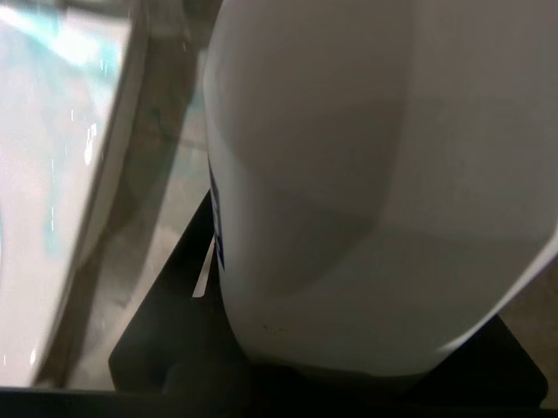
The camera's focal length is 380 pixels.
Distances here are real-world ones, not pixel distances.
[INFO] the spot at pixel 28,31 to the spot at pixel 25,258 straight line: 6.8 in.
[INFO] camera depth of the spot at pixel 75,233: 11.7 in.
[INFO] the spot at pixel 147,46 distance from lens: 13.2 in.
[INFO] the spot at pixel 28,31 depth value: 10.5 in.
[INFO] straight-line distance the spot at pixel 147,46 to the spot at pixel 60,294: 9.1 in.
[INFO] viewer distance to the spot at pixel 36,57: 10.7 in.
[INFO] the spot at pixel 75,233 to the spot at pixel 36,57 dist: 5.4 in.
